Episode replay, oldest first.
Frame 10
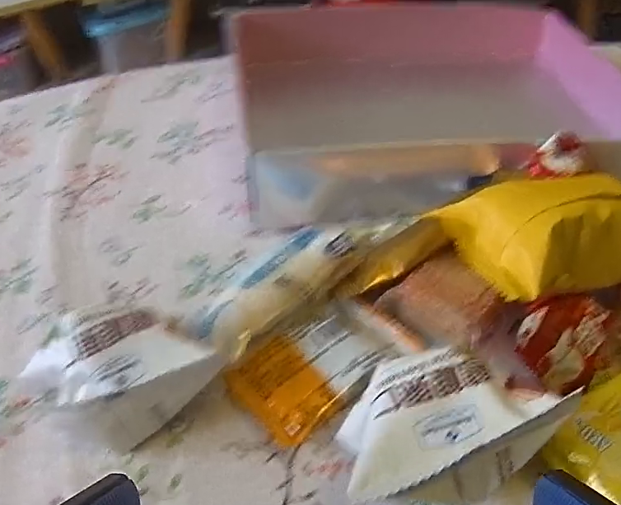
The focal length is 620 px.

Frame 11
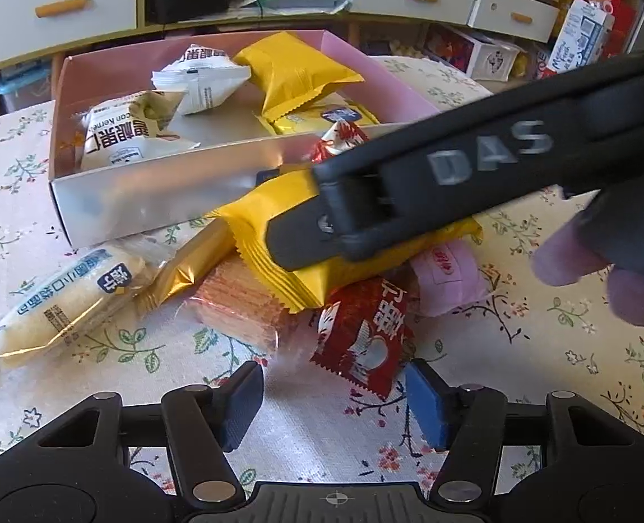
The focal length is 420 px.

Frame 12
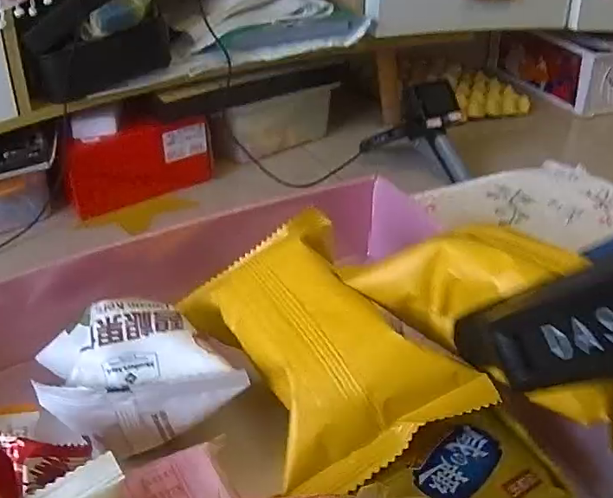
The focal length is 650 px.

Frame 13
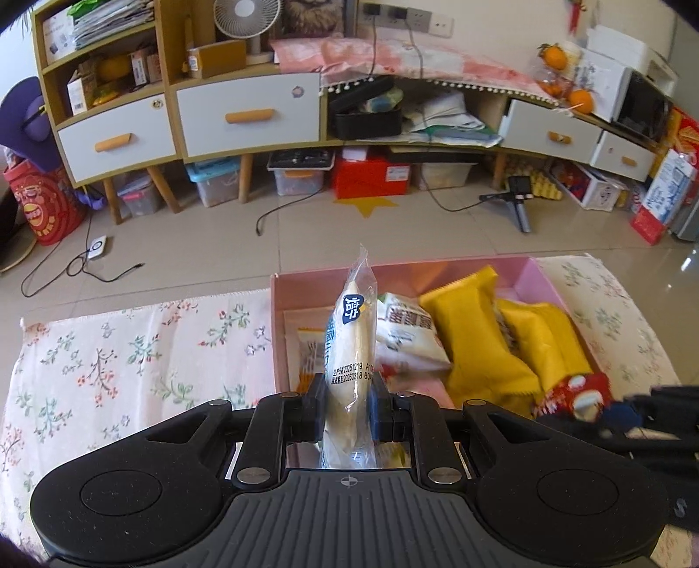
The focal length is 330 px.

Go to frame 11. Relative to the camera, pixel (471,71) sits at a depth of fifty-three inches.
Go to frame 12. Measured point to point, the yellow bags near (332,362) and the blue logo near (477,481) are two inches apart.
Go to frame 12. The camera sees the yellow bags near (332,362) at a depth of eight inches.
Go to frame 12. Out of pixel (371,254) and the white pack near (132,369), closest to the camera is the white pack near (132,369).
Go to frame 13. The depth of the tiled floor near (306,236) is thirty-three inches.
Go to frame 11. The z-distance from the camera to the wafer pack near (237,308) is seven inches.
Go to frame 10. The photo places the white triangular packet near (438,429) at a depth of seven inches.
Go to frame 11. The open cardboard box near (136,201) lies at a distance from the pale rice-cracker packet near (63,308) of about three inches.
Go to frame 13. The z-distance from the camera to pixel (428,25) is thirty inches.
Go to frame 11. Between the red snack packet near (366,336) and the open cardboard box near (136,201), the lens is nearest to the red snack packet.
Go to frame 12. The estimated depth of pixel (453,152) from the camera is forty inches.
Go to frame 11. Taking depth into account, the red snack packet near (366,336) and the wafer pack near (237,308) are two inches apart.
